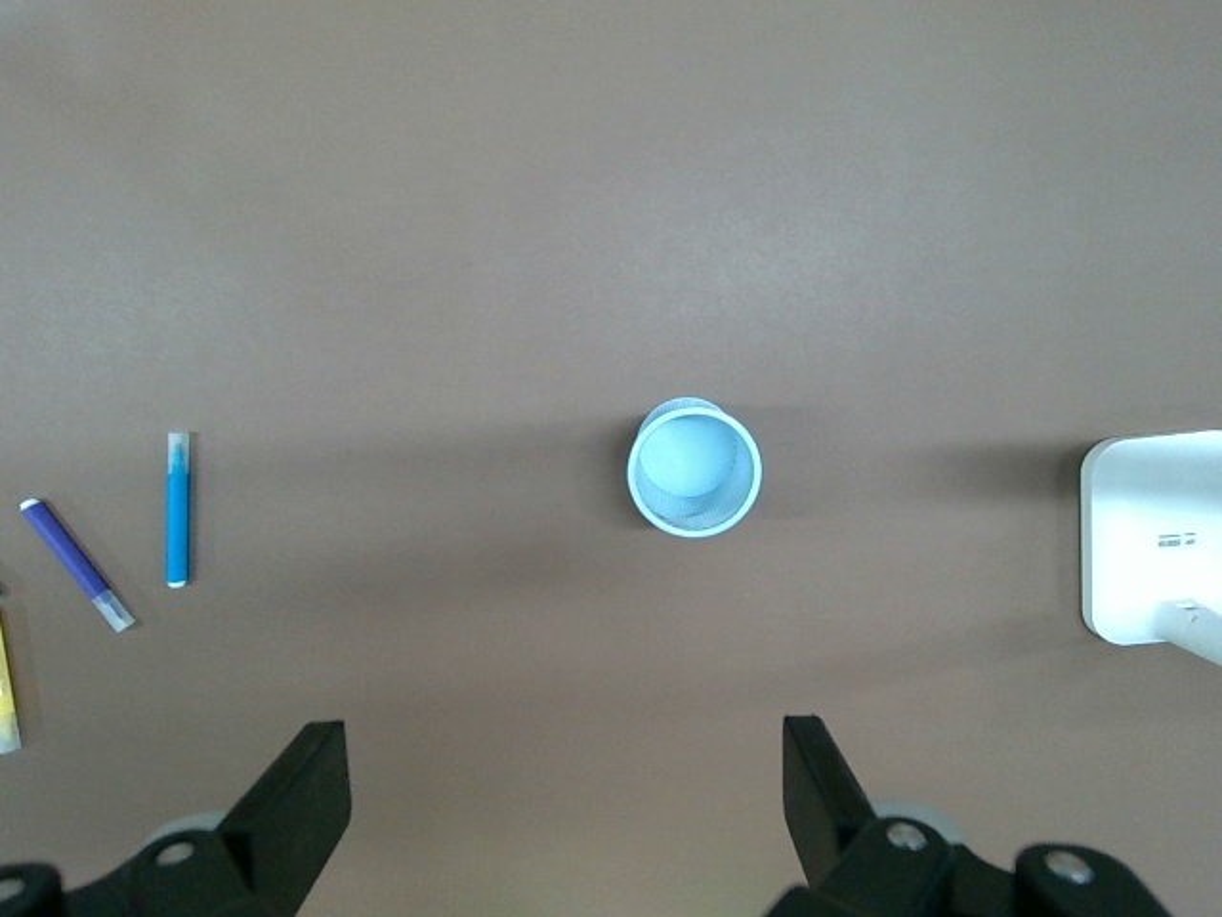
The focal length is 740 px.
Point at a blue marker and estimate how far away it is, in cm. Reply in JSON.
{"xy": [35, 511], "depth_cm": 60.7}
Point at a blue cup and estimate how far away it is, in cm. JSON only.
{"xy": [694, 459], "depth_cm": 57.8}
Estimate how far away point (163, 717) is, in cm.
64.8
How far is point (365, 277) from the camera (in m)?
0.577
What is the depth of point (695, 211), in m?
0.559
